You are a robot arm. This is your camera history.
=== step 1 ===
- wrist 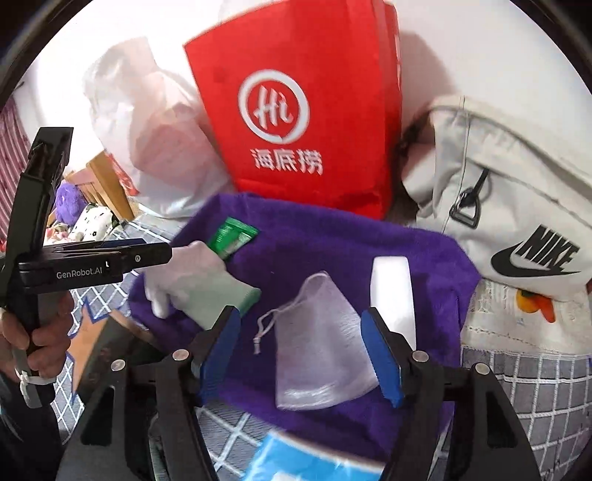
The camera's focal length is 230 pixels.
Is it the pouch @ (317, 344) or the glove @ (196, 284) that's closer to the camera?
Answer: the pouch
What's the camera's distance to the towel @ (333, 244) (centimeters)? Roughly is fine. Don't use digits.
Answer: twenty-six centimetres
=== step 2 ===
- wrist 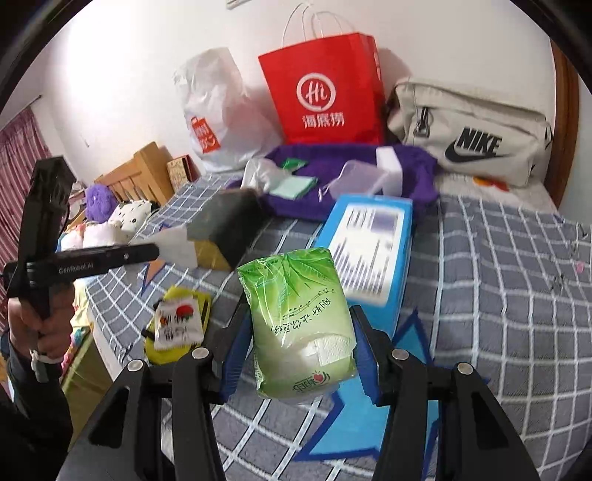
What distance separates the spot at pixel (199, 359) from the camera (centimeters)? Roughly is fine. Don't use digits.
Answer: seven centimetres
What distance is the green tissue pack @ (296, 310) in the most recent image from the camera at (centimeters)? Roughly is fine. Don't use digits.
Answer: eleven centimetres
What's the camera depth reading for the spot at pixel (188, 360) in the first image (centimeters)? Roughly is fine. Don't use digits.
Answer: seven centimetres
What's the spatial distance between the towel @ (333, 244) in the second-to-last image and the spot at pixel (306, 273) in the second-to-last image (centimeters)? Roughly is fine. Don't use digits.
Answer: five centimetres
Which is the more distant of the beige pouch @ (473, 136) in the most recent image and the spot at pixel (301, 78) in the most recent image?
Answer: the spot at pixel (301, 78) in the most recent image
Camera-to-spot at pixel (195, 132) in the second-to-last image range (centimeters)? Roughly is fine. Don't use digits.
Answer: thirty centimetres
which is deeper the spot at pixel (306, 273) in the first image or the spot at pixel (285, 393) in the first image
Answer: the spot at pixel (306, 273) in the first image
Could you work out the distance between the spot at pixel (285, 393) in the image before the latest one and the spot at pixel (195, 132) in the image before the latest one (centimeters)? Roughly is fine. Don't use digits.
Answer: thirty-seven centimetres
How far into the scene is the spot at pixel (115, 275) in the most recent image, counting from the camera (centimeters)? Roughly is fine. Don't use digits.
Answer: thirty-seven centimetres
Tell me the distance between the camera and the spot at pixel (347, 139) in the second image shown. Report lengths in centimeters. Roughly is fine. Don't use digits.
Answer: forty-three centimetres
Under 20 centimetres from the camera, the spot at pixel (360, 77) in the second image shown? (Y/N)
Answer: N
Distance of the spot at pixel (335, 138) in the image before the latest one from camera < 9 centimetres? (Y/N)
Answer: N
